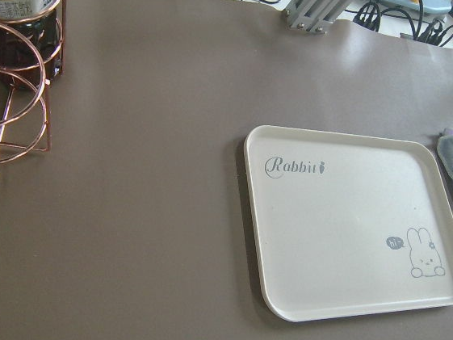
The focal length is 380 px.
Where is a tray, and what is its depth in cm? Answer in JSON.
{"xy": [351, 211], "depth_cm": 46.2}
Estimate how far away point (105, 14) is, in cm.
43.7
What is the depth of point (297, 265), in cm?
41.0
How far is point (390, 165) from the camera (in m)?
0.512
